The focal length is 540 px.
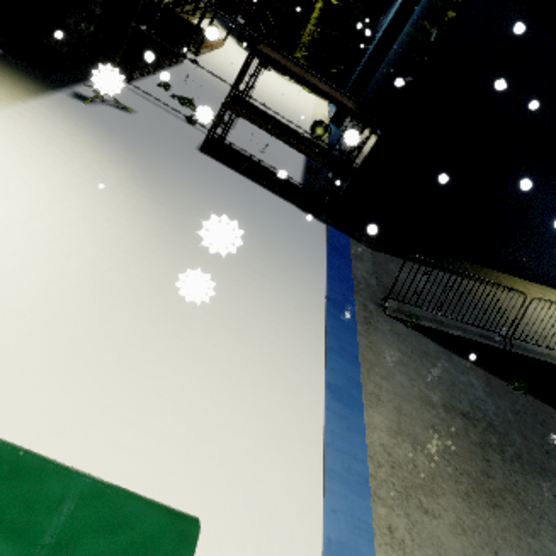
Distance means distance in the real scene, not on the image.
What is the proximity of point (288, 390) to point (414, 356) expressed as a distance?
2808 mm

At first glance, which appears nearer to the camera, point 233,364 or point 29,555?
point 29,555

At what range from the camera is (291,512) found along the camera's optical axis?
441cm

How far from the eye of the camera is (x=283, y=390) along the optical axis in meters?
5.64

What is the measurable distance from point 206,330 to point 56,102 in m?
4.97

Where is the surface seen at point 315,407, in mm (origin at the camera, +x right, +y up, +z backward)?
(412, -1341, -5668)

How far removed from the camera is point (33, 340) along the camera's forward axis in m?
4.55

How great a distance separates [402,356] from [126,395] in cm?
424

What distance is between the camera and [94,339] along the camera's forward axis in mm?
4899

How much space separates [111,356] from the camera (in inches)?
190

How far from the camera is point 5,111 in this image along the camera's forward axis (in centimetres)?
752

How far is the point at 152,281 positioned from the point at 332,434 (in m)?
2.50

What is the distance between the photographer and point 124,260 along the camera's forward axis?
6105 mm

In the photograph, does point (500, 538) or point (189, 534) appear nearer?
point (189, 534)

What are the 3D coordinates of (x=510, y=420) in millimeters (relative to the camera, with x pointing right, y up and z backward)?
(3430, -2090, -7686)

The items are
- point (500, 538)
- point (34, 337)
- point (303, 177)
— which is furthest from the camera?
point (303, 177)

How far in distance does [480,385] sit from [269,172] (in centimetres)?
578

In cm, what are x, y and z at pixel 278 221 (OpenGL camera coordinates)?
(4, 96, -933)

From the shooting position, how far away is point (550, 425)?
824cm

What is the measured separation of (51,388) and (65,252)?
1856 mm

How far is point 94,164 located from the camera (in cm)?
758

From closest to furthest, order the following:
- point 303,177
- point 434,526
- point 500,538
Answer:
point 434,526 < point 500,538 < point 303,177

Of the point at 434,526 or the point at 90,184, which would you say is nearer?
the point at 434,526
